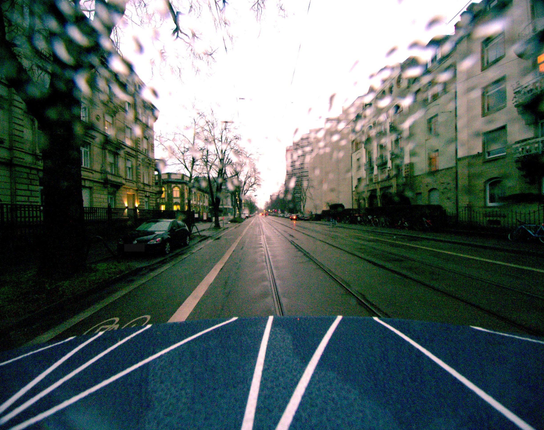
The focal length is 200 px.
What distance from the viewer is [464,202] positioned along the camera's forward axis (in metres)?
17.0

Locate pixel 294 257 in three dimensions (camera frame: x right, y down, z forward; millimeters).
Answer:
(821, 1582, 7625)

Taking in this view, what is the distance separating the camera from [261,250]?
30.1 feet

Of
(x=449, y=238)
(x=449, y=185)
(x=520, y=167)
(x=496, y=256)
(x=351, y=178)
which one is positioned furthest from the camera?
(x=351, y=178)

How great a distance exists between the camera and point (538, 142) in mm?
11566

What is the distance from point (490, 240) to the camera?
992cm

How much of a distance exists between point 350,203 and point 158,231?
4011cm

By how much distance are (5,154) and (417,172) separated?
33093mm

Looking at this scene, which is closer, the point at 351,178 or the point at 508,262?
the point at 508,262

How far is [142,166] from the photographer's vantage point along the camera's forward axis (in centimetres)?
2542

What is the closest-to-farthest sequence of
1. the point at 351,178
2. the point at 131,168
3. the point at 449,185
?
1. the point at 449,185
2. the point at 131,168
3. the point at 351,178

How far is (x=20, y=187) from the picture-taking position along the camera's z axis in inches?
481

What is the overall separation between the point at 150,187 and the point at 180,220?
338 inches

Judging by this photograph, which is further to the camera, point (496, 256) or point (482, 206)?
point (482, 206)

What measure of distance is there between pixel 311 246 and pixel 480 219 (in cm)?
1591

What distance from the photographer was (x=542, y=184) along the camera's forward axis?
12.4 metres

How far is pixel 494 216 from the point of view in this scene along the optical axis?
14.9 metres

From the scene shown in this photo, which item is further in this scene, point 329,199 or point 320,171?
point 320,171

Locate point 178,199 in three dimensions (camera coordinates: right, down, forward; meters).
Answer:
(-18.39, -3.00, 39.49)

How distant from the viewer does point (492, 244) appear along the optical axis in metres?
9.10

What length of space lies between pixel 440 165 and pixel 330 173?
32.8m

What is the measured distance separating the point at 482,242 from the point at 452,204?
1074 centimetres

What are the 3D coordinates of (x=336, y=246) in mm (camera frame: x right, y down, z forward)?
(3131, 1514, 9962)
